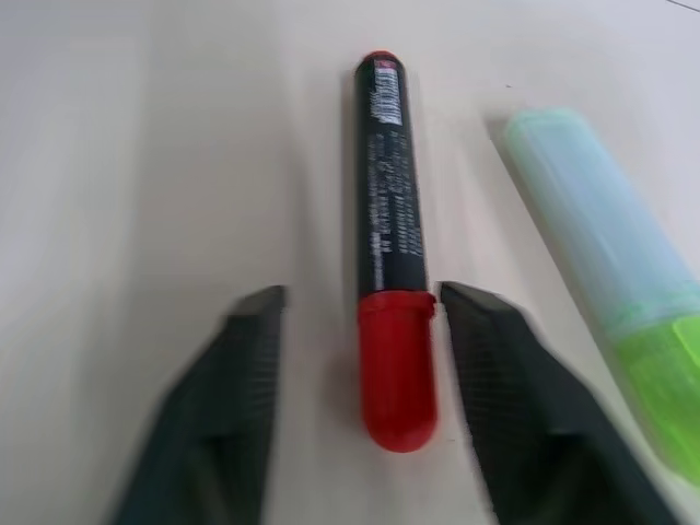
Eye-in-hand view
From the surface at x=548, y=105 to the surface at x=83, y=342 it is 16.4cm.
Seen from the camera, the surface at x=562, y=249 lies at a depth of 12.5cm.
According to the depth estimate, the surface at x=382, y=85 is 13.2cm from the camera.
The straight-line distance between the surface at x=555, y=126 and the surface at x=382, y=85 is 5.7cm.
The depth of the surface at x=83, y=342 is 10.4cm.
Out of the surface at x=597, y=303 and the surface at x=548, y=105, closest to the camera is the surface at x=597, y=303.
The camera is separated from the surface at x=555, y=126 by 13.6cm.
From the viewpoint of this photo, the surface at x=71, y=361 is 10.2cm away.
